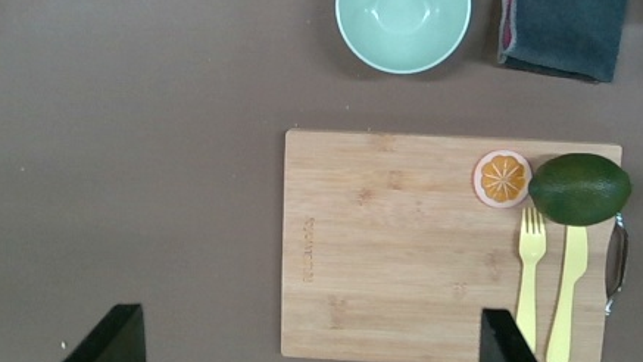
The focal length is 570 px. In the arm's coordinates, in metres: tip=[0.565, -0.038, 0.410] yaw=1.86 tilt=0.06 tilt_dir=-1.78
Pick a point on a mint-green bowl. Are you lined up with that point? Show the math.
Mint-green bowl: pixel (402, 0)
Where the gripper would land: (361, 138)
Error right in the image ~ 0.042 m
Error up in the image ~ 0.134 m
Image right, in the arm's axes = (cos(yaw), sin(yaw)) = (cos(1.86), sin(1.86)) = (-0.285, 0.958)
Image up, in the arm's axes = (-sin(yaw), cos(yaw)) = (-0.958, -0.285)
Move = error right * image right + error up * image up = 0.042 * (-0.285, 0.958) + 0.134 * (-0.958, -0.285) = (-0.140, 0.002) m
New position = tip + move = (0.565, -0.038) + (-0.140, 0.002) = (0.425, -0.036) m
Distance to move = sqrt((-0.140)**2 + 0.002**2) = 0.140 m
Lined up (within 0.02 m)? 0.140 >= 0.02, so no
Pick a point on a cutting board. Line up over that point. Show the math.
Cutting board: pixel (396, 255)
Where the gripper would land: (361, 138)
Error right in the image ~ 0.034 m
Error up in the image ~ -0.119 m
Image right, in the arm's axes = (cos(yaw), sin(yaw)) = (cos(1.86), sin(1.86)) = (-0.285, 0.958)
Image up, in the arm's axes = (-sin(yaw), cos(yaw)) = (-0.958, -0.285)
Move = error right * image right + error up * image up = 0.034 * (-0.285, 0.958) + (-0.119) * (-0.958, -0.285) = (0.104, 0.066) m
New position = tip + move = (0.565, -0.038) + (0.104, 0.066) = (0.669, 0.028) m
Distance to move = sqrt(0.104**2 + 0.066**2) = 0.123 m
Lined up to begin with (within 0.02 m)? 0.123 >= 0.02, so no
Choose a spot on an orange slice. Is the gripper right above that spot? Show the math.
Orange slice: pixel (503, 171)
Where the gripper would land: (361, 138)
Error right in the image ~ 0.139 m
Error up in the image ~ -0.033 m
Image right, in the arm's axes = (cos(yaw), sin(yaw)) = (cos(1.86), sin(1.86)) = (-0.285, 0.958)
Image up, in the arm's axes = (-sin(yaw), cos(yaw)) = (-0.958, -0.285)
Move = error right * image right + error up * image up = 0.139 * (-0.285, 0.958) + (-0.033) * (-0.958, -0.285) = (-0.008, 0.143) m
New position = tip + move = (0.565, -0.038) + (-0.008, 0.143) = (0.557, 0.105) m
Distance to move = sqrt((-0.008)**2 + 0.143**2) = 0.143 m
Lined up (within 0.02 m)? 0.143 >= 0.02, so no
